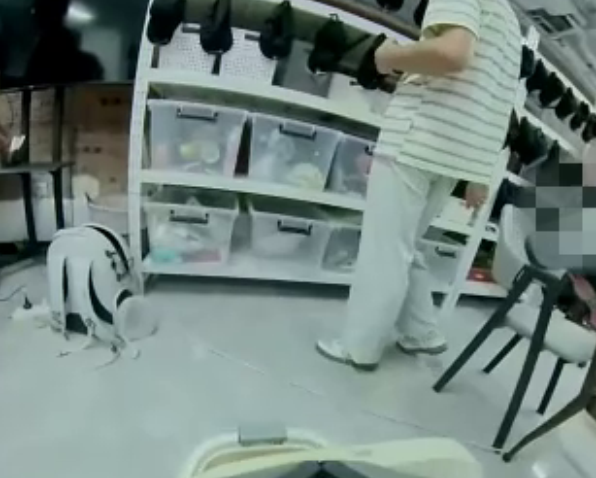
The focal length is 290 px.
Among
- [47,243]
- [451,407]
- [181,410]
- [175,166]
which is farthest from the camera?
[47,243]

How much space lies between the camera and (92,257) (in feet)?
3.09

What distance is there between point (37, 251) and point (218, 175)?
1430 millimetres

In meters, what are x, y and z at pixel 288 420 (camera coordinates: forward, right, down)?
(0.811, -0.035, 0.573)

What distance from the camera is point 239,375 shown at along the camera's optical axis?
0.97 m

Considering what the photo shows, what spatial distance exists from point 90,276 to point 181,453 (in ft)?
2.25

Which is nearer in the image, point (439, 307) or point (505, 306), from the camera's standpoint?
point (505, 306)

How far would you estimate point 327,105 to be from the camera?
1358mm

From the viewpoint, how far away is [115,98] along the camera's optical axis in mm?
1626

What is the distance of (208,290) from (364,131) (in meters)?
1.19

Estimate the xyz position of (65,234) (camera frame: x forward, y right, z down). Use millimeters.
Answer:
(949, -859, -58)

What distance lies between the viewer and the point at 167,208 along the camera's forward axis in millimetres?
1265

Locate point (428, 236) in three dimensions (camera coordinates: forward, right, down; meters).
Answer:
(1.727, 0.794, -0.040)

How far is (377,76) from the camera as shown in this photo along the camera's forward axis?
1.33 metres

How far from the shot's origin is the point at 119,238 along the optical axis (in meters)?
1.09

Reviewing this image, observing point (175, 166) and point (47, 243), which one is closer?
point (175, 166)

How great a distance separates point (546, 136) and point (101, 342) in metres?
2.76

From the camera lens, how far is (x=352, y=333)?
109.4 cm

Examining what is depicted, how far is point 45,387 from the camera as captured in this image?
717mm

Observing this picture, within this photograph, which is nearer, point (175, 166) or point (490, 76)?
point (490, 76)

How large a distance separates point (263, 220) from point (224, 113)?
0.51 m

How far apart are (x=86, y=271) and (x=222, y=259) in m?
0.67

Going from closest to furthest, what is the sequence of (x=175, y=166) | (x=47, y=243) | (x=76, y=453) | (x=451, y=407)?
1. (x=76, y=453)
2. (x=451, y=407)
3. (x=175, y=166)
4. (x=47, y=243)
